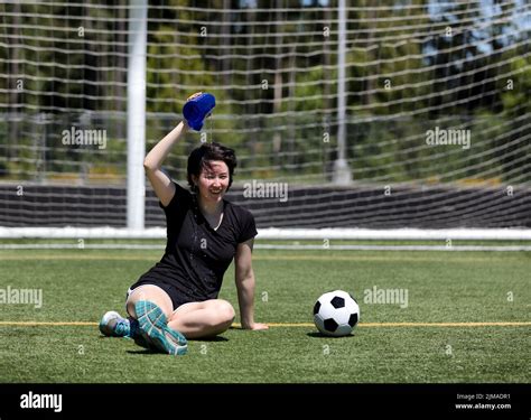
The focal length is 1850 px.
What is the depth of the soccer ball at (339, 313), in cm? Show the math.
Endpoints: (312, 313), (360, 313)
True size ~ 29.1 cm
Size in the image = 360 - 312 = 48 px
Depth = focal length * true size / size in the image = 1850 * 29.1 / 48 = 1121.6 cm
